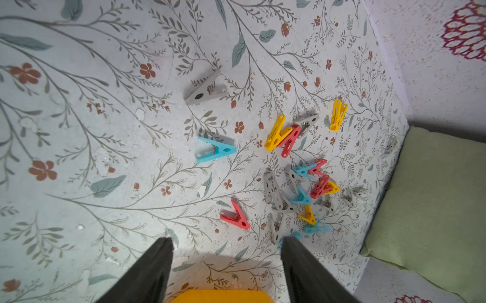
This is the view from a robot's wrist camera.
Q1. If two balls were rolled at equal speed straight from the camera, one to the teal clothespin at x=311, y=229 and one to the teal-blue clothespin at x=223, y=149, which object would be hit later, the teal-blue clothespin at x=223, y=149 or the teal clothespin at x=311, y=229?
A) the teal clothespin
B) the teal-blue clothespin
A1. A) the teal clothespin

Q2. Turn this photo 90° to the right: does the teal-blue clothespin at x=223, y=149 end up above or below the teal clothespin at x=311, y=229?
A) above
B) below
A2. A) above

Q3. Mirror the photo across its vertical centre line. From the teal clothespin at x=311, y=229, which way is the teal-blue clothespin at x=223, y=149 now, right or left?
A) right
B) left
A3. A) right

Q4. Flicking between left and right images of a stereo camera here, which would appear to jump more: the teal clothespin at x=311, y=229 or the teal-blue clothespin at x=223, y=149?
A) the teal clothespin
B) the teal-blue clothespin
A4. B) the teal-blue clothespin

